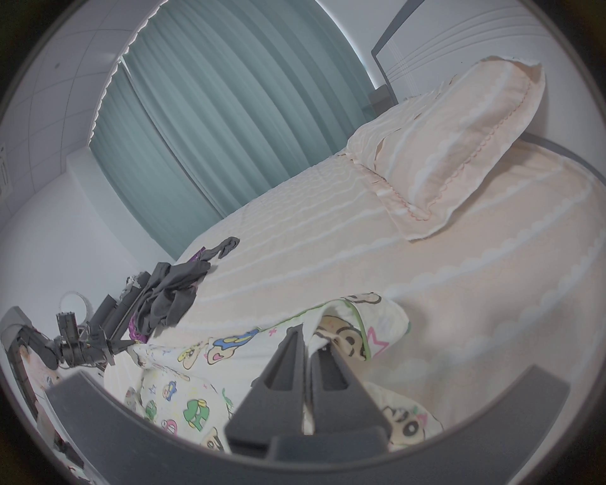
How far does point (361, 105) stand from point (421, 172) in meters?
1.269

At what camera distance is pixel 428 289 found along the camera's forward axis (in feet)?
0.431

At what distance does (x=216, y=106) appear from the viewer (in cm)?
99.8

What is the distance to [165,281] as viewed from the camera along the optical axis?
417mm

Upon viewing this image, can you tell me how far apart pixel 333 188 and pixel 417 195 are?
27.1 centimetres

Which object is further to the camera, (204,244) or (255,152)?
(255,152)

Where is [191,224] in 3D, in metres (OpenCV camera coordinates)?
(-1.351, -0.229, 1.756)

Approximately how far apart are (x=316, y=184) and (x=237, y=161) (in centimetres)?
107.5

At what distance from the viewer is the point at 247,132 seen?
1.135m

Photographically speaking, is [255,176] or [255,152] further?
[255,176]

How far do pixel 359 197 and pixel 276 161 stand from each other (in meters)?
1.162

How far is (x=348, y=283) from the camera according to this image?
18.8 cm

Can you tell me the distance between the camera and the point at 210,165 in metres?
1.318

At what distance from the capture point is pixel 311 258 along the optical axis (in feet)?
0.868

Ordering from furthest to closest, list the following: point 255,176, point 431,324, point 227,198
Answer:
point 227,198
point 255,176
point 431,324

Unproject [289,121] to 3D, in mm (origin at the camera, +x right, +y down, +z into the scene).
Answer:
(-96, -923, 1066)

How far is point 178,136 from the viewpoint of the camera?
114.4 cm

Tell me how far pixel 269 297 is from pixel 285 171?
1.274 metres

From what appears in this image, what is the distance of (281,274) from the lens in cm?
27.4

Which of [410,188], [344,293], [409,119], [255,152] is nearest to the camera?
[344,293]

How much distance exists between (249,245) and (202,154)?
4.508ft

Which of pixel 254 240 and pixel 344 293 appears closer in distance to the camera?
pixel 344 293

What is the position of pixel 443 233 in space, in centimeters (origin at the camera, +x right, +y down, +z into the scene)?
(17.3, -1.2, 16.3)
